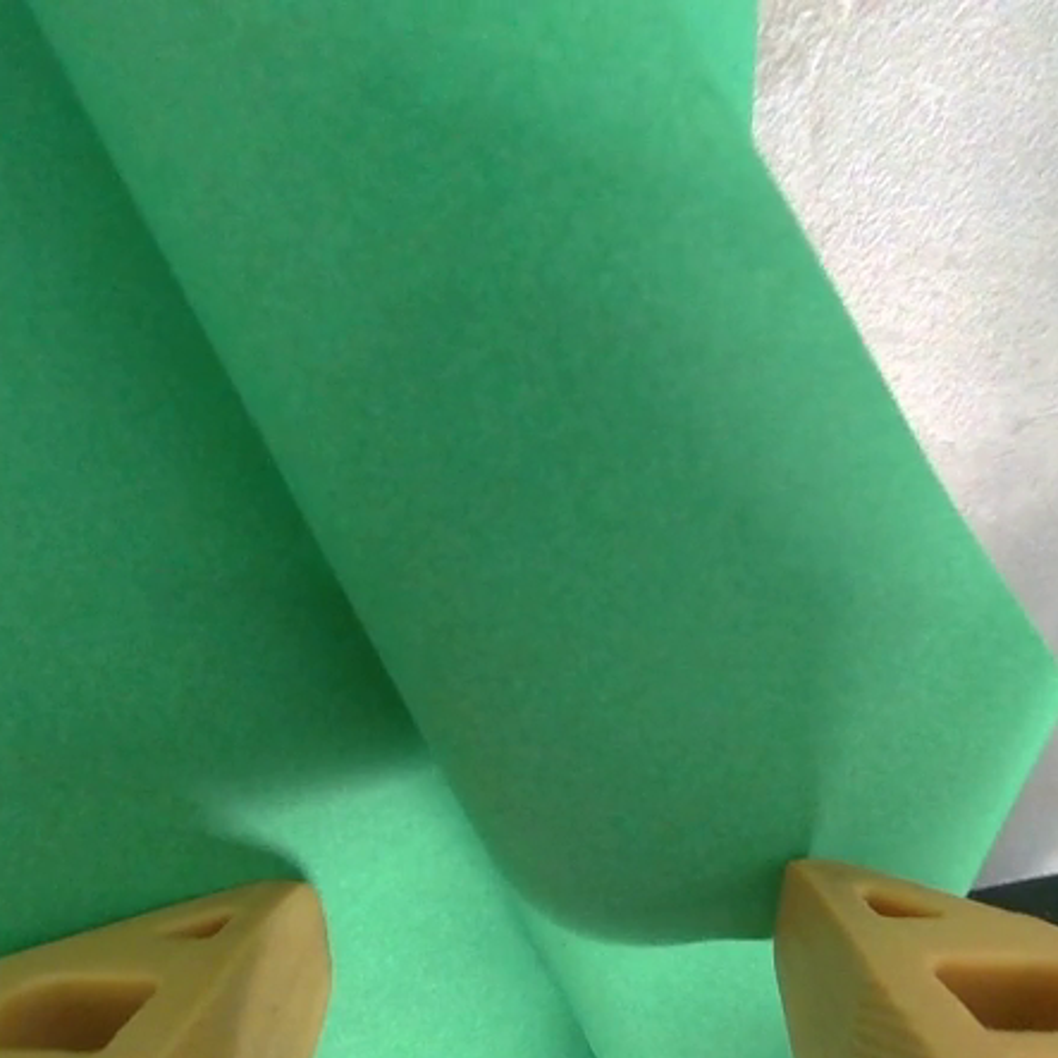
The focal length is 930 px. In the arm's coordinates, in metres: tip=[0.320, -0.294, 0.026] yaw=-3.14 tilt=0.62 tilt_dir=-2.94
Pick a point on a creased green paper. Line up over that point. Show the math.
Creased green paper: at (493, 478)
Spot straight below the gripper: (535, 906)
Gap right in the image ≈ -0.006 m
Gap up in the image ≈ 0.046 m
Image right, in the arm's axes = (cos(yaw), sin(yaw)) = (cos(-3.14), sin(-3.14)) = (-1.000, -0.002)
Image up, in the arm's axes = (-sin(yaw), cos(yaw)) = (0.002, -1.000)
Move = gap right × image right + gap up × image up = -0.006 × (-1.000, -0.002) + 0.046 × (0.002, -1.000) = (0.006, -0.046) m
Goal = tip + move = (0.320, -0.294) + (0.006, -0.046) = (0.326, -0.340) m
Length of the move = √(0.006² + (-0.046)²) = 0.046 m
Lined up before the move (within 0.02 m)? 0.046 ≥ 0.02, so no
